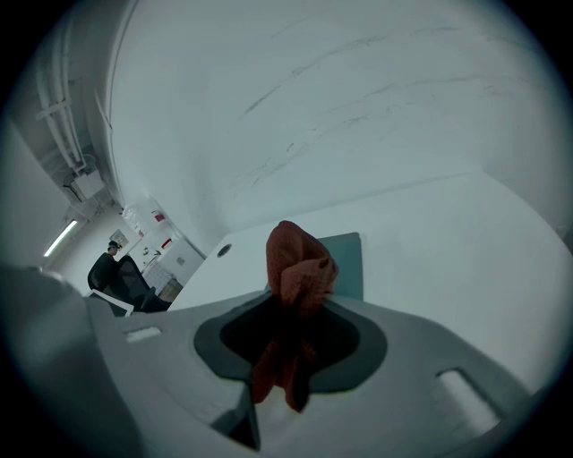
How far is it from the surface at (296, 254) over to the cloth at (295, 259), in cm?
~0.5 cm

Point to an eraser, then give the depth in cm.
can't see any eraser

